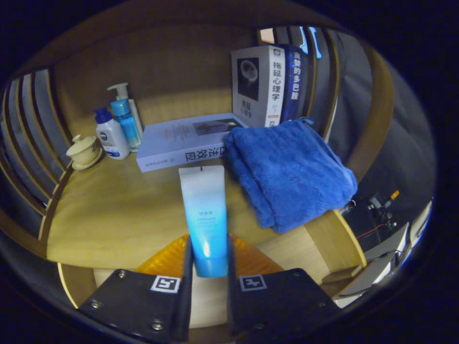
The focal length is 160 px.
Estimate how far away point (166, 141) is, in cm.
28.1
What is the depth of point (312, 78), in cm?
17.0
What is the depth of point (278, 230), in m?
0.16
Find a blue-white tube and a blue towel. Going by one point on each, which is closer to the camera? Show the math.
Blue-white tube: at (202, 179), depth ≈ 12.5 cm
Blue towel: at (297, 182), depth ≈ 16.0 cm
Compare the depths: 12.5 < 16.0
Answer: blue-white tube
